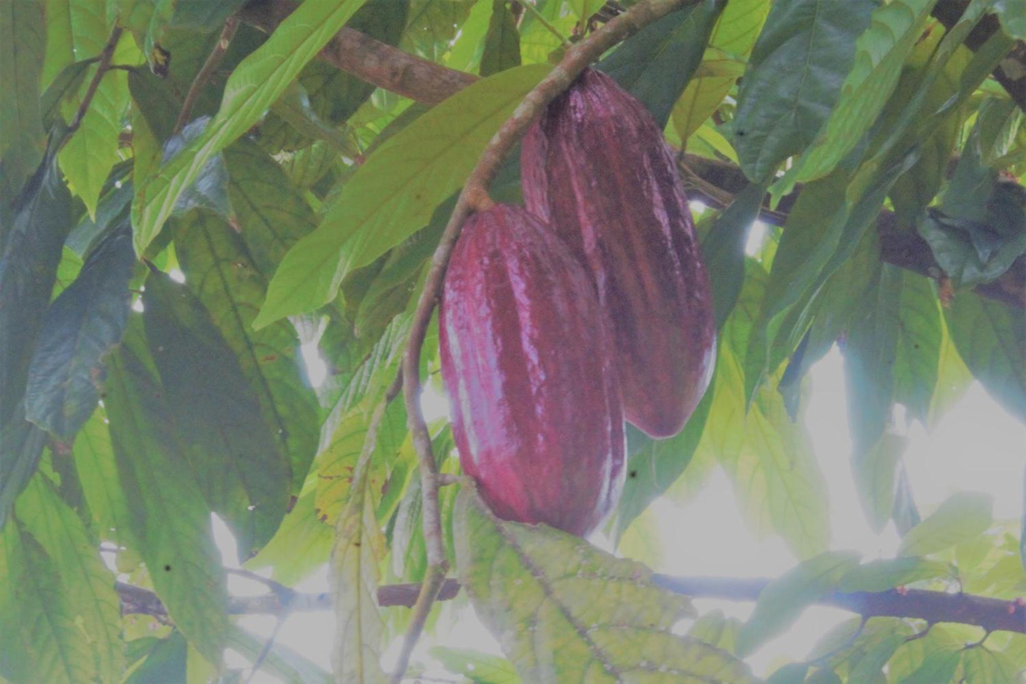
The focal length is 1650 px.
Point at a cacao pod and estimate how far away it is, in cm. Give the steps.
Pixel: (628, 242)
Edge pixels: (575, 82), (686, 418)
Span in pixels = √((686 - 575)² + (418 - 82)²) = 354 px
Physical span ≈ 18.1 cm
Distance from the camera = focal length × physical span / span in pixels = 1650 × 18.1 / 354 = 84.4 cm
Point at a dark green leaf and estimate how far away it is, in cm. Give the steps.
Pixel: (163, 498)
Edge pixels: (132, 316), (212, 661)
Span in pixels = √((212 - 132)² + (661 - 316)²) = 354 px
Physical span ≈ 23.6 cm
Distance from the camera = focal length × physical span / span in pixels = 1650 × 23.6 / 354 = 110.0 cm
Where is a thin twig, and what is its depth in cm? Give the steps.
Pixel: (206, 72)
Edge pixels: (172, 134), (235, 18)
Span in pixels = √((235 - 172)² + (134 - 18)²) = 132 px
Physical span ≈ 8.2 cm
Distance from the camera = focal length × physical span / span in pixels = 1650 × 8.2 / 132 = 102.5 cm
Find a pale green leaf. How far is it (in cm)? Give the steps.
Pixel: (575, 607)
Edge pixels: (456, 545), (754, 681)
Span in pixels = √((754 - 456)² + (681 - 545)²) = 328 px
Physical span ≈ 13.8 cm
Distance from the camera = focal length × physical span / span in pixels = 1650 × 13.8 / 328 = 69.4 cm
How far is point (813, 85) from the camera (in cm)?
88.0
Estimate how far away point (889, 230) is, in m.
1.023
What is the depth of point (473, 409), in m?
0.750
